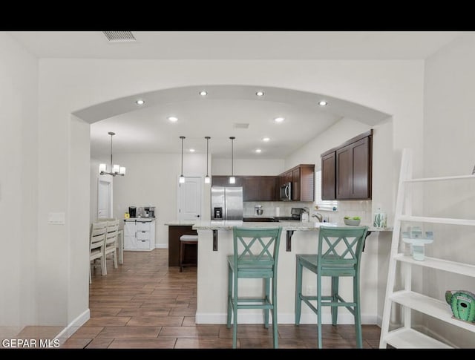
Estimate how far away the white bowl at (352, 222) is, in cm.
319.9
